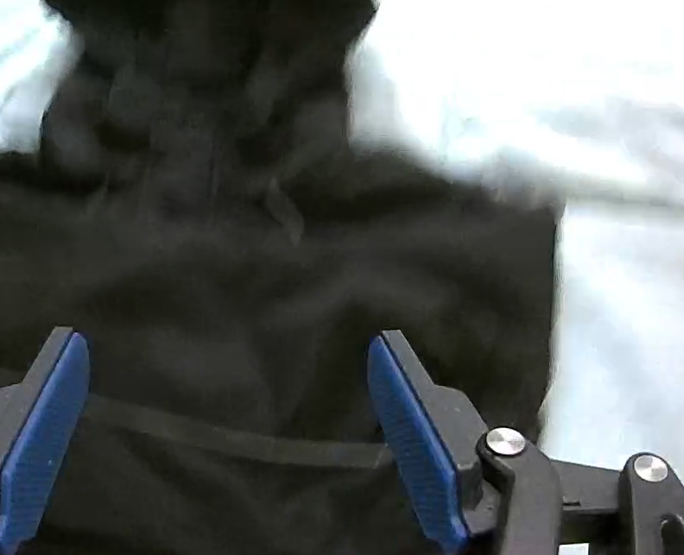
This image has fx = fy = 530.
[request] What's the camera's distance to the surface at column 433, row 13?
A: 808 mm
B: 2803 mm
C: 1505 mm
D: 434 mm
[reply] D
[request] Between the surface at column 664, row 352 and the surface at column 433, row 13, what's the distance?
A: 200 mm
B: 343 mm
[reply] B
[request] Tell me: the surface at column 61, row 12 or the surface at column 664, row 352, which is nearer the camera?
A: the surface at column 61, row 12
B: the surface at column 664, row 352
[reply] B
